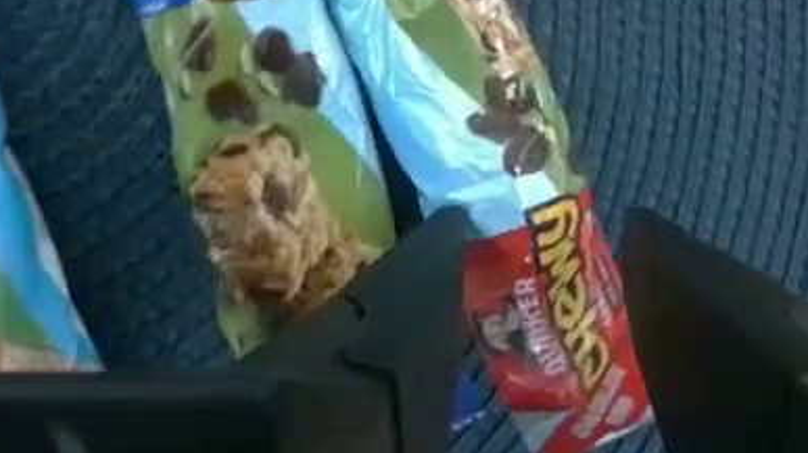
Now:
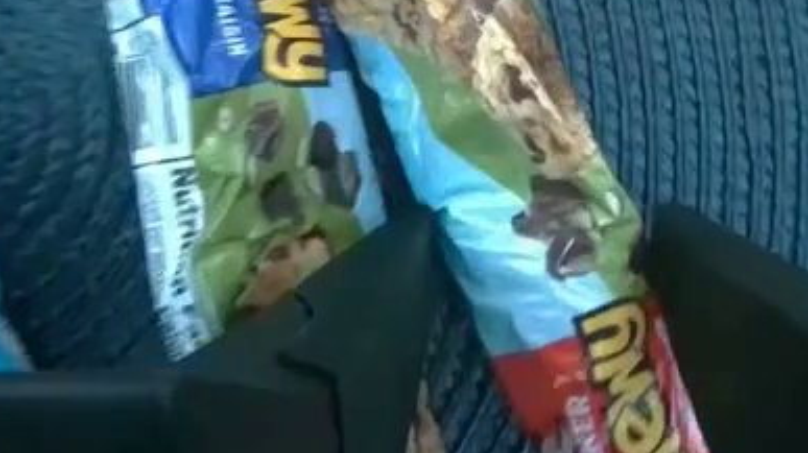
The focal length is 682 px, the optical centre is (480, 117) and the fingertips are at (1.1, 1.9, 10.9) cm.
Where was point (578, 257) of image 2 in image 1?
[530, 156]
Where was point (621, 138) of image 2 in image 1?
[576, 58]
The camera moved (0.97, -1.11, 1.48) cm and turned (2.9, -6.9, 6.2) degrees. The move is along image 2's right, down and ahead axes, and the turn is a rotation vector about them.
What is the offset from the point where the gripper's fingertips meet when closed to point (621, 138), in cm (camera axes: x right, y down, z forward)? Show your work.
Same point in image 1: (576, 58)
Lens distortion: small
Corrected for the turn = (576, 58) rotated by (-2.9, 6.9, -6.2) degrees = (656, 77)
Parallax in y = 77 - 138 = -61 px
Pixels from centre = 77 - 117 = -40 px
Depth = (focal length × move down - pixels from centre × move ahead) / parallax = (682 × (-1.11) - (-40) × 1.48) / (-61) = (-757.02 - (-59.2)) / (-61) = -697.82 / (-61) = 11.4 cm
Right of the camera = (x - centre x) × depth / focal length = (621 - 480) × 11.4 / 682 = 2.4 cm
Down from the camera = (y - centre y) × depth / focal length = (138 - 117) × 11.4 / 682 = 0.4 cm
Offset = (right, down, depth) - fingertips = (2.4, 0.4, 11.4) - (1.1, 1.9, 10.9) = (1.3, -1.5, 0.5) cm
Between the fingers? maybe
